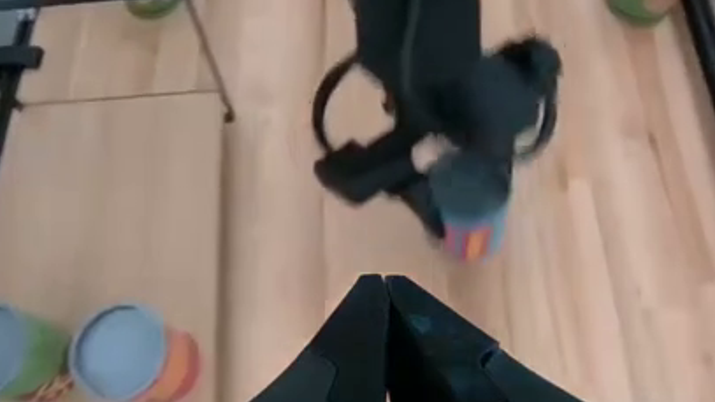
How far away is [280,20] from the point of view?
636mm

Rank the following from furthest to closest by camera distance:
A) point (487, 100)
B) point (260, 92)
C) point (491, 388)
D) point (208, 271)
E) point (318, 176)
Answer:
1. point (260, 92)
2. point (208, 271)
3. point (318, 176)
4. point (487, 100)
5. point (491, 388)

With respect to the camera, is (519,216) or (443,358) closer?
(443,358)

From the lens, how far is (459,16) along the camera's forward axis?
27.1 centimetres

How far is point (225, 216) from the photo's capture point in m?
0.543

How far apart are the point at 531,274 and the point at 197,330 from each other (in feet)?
0.971

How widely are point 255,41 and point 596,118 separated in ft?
1.208

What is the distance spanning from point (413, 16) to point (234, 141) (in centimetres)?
34.8

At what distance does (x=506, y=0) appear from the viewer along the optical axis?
2.106ft

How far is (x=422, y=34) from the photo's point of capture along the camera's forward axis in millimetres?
268

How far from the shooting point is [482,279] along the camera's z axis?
517 mm

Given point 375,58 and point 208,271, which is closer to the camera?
point 375,58

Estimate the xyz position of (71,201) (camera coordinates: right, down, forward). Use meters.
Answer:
(-0.260, 0.000, 0.504)

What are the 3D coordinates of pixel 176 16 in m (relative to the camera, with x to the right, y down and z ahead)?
(-0.207, -0.211, 0.640)

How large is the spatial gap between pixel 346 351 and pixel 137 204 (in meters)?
0.472

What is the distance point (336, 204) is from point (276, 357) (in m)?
0.152

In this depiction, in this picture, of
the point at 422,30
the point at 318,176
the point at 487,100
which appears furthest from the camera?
the point at 318,176

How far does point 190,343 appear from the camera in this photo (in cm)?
44.0

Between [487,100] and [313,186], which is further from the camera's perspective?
[313,186]

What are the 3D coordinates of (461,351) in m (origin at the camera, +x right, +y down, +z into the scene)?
(0.013, 0.019, 0.073)

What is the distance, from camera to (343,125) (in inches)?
22.85

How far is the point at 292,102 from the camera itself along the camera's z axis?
593mm

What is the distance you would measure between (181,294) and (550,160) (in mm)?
367
